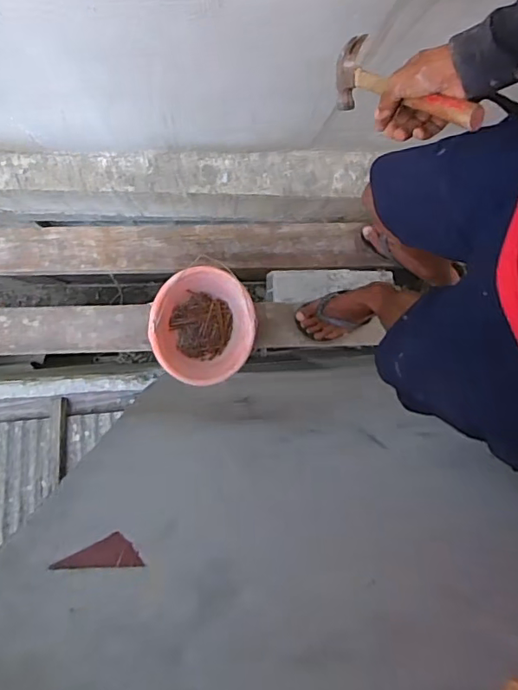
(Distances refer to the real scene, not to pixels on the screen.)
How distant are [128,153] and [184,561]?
3.828ft

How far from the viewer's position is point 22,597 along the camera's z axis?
1.509ft

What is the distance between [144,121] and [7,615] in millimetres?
1038

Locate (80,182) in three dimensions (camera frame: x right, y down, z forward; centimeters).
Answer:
(-52.8, -48.9, 141.8)

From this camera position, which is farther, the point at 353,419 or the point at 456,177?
the point at 353,419

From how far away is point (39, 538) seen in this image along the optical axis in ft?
1.926

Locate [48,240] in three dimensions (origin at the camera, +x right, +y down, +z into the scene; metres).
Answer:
(-0.521, -0.266, 1.201)

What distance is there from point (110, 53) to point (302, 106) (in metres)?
0.444

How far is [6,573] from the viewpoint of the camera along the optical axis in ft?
1.655

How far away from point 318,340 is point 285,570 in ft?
2.610

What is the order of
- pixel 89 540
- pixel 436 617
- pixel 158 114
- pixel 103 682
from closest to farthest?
pixel 103 682 → pixel 436 617 → pixel 89 540 → pixel 158 114

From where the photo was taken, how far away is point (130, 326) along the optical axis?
1225 millimetres

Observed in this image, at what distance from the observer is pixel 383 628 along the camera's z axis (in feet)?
1.389

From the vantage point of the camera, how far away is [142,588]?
0.484 meters

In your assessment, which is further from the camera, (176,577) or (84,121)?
(84,121)

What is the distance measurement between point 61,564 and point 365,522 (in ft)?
1.006

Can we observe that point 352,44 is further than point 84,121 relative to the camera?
No

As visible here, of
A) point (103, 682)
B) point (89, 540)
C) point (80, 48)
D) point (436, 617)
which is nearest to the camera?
point (103, 682)

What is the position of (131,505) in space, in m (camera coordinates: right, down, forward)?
(-0.162, 0.181, 0.681)

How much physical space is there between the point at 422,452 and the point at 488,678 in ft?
1.765

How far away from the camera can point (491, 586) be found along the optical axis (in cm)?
47.6

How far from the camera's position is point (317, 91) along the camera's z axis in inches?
40.39

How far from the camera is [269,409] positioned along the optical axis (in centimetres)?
134.1
